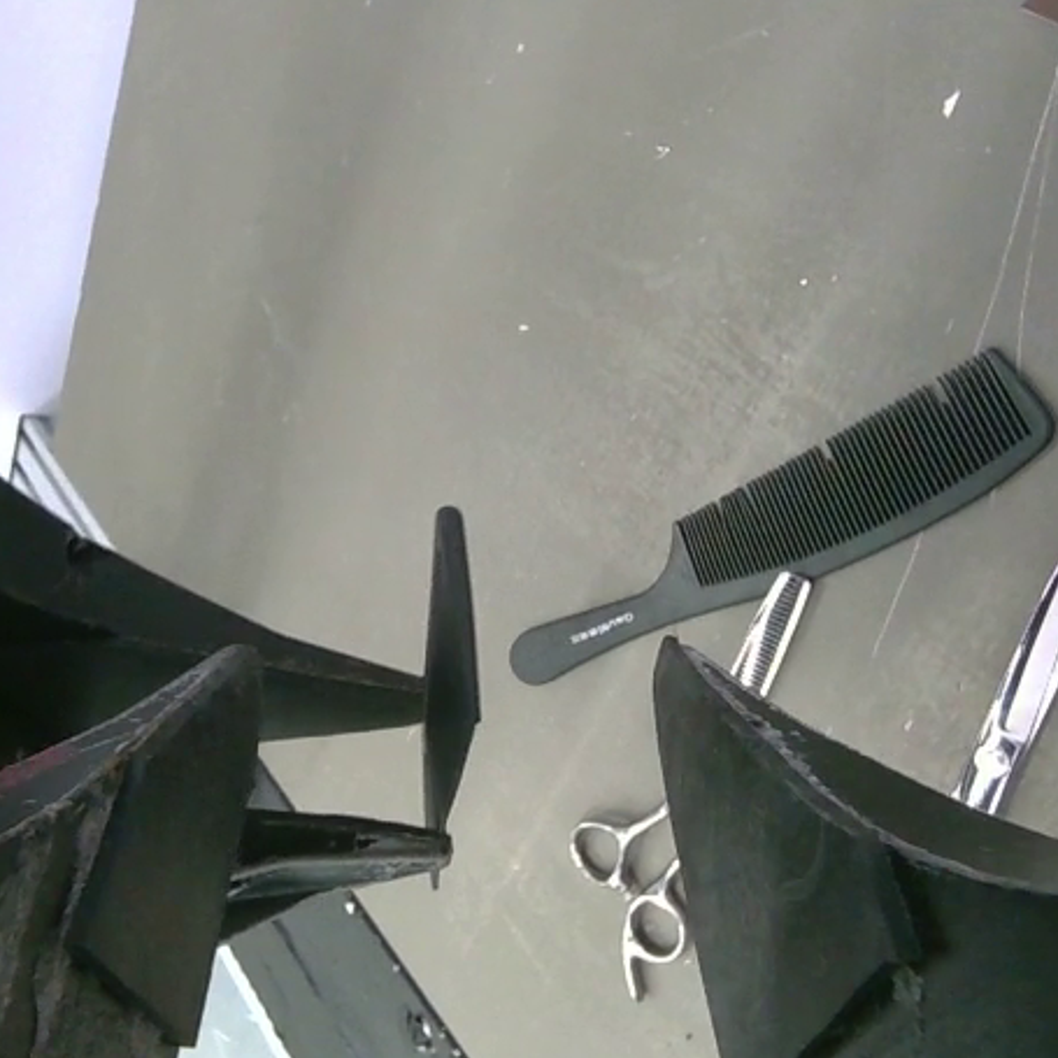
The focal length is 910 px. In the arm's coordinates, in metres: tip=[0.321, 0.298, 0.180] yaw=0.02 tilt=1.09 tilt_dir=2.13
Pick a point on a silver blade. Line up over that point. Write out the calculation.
Silver blade: at (777, 615)
Spot straight below the gripper: (855, 610)
Error right in the picture ≈ -0.022 m
Error up in the picture ≈ -0.003 m
Picture right, in the arm's axes = (cos(yaw), sin(yaw)) = (cos(0.02), sin(0.02)) = (1.000, 0.020)
Picture up, in the arm's axes = (-sin(yaw), cos(yaw)) = (-0.020, 1.000)
Move = error right × picture right + error up × picture up = -0.022 × (1.000, 0.020) + (-0.003) × (-0.020, 1.000) = (-0.022, -0.003) m
Goal = tip + move = (0.321, 0.298) + (-0.022, -0.003) = (0.299, 0.295) m
Length of the move = √((-0.022)² + (-0.003)²) = 0.022 m
Lined up before the move (within 0.02 m)? 0.022 ≥ 0.02, so no
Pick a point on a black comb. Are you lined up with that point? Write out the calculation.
Black comb: at (896, 473)
Spot straight below the gripper: (855, 610)
Error right in the picture ≈ 0.013 m
Error up in the picture ≈ 0.040 m
Picture right, in the arm's axes = (cos(yaw), sin(yaw)) = (cos(0.02), sin(0.02)) = (1.000, 0.020)
Picture up, in the arm's axes = (-sin(yaw), cos(yaw)) = (-0.020, 1.000)
Move = error right × picture right + error up × picture up = 0.013 × (1.000, 0.020) + 0.040 × (-0.020, 1.000) = (0.012, 0.040) m
Goal = tip + move = (0.321, 0.298) + (0.012, 0.040) = (0.333, 0.338) m
Length of the move = √(0.012² + 0.040²) = 0.042 m
Lined up (within 0.02 m)? 0.042 ≥ 0.02, so no
